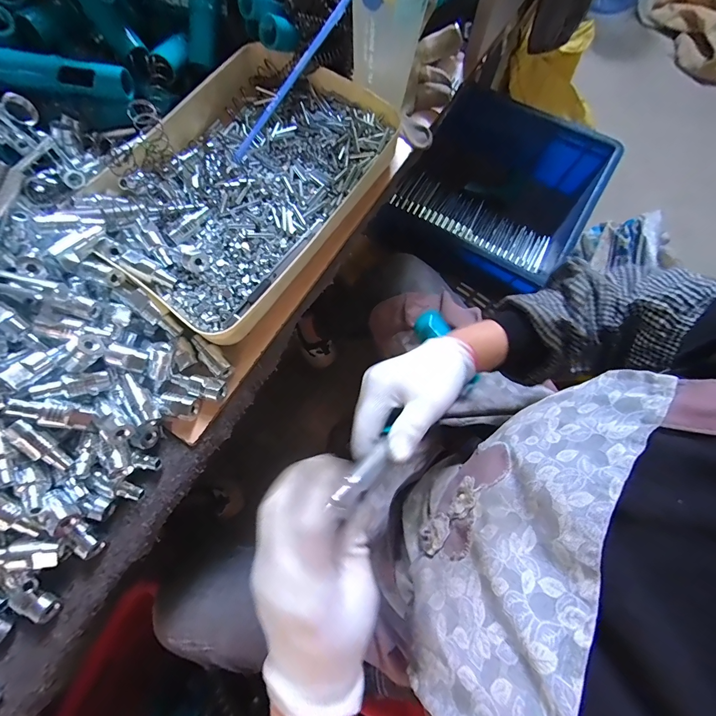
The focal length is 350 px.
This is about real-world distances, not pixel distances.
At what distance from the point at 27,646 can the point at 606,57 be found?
81.07 inches

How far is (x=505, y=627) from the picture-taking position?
20.0 cm

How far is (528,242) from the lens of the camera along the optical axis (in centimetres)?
70.7

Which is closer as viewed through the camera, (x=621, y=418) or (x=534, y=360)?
(x=621, y=418)

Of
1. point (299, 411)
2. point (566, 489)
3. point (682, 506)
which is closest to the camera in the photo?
point (682, 506)

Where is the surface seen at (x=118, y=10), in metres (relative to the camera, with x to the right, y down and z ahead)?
(-0.263, -0.381, 0.388)

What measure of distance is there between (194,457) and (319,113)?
408 mm

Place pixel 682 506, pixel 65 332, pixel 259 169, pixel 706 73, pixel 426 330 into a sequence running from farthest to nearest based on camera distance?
pixel 706 73, pixel 426 330, pixel 259 169, pixel 65 332, pixel 682 506

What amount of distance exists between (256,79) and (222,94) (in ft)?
0.170

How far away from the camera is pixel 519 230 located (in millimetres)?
714

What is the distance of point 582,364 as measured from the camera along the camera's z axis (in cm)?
33.5

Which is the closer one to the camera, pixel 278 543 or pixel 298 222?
pixel 278 543

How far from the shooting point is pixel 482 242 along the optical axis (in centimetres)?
68.5

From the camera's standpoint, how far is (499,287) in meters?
0.692

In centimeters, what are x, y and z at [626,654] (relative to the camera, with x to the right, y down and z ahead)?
(12.2, 13.5, 16.1)

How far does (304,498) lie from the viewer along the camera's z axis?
0.209 m

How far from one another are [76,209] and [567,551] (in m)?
0.485

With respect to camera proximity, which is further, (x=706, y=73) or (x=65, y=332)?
(x=706, y=73)

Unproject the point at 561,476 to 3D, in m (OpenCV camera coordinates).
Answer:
(0.126, 0.074, 0.219)

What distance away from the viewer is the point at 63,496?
29.4 centimetres

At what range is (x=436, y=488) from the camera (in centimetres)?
37.0

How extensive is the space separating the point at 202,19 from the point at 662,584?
634 millimetres

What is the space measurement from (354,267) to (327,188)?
1.843 ft
